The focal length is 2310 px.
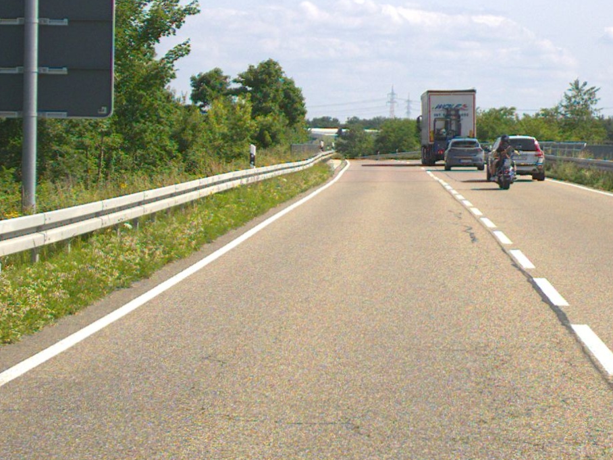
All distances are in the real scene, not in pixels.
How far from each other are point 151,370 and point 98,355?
39.8 inches

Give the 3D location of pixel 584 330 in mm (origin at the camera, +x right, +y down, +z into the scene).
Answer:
(2185, 789, 18185)

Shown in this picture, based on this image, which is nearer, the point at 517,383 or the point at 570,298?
the point at 517,383

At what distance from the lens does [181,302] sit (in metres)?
21.0

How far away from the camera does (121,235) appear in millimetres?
25921

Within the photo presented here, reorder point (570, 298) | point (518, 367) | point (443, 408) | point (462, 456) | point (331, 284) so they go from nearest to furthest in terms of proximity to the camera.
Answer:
point (462, 456)
point (443, 408)
point (518, 367)
point (570, 298)
point (331, 284)

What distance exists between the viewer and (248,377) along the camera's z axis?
1456cm

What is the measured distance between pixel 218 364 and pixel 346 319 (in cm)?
397

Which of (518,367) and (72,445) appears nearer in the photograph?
(72,445)

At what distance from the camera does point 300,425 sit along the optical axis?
12.1 meters

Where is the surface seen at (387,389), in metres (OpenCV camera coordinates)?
(0.48, 0.95, 13.86)

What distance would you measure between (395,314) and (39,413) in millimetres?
7415

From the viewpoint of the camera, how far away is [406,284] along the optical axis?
2347 centimetres

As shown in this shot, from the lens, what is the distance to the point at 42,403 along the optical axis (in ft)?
42.9

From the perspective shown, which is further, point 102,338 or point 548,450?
point 102,338

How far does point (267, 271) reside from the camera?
2578 cm

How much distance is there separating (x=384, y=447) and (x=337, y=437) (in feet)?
1.31

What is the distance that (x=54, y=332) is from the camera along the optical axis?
17578mm

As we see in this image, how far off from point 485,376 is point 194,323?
176 inches

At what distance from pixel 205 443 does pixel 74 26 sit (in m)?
21.2

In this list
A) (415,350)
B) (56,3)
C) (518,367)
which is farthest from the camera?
(56,3)

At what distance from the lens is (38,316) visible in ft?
54.5

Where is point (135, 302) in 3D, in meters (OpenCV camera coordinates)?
(-1.55, 0.65, 21.13)
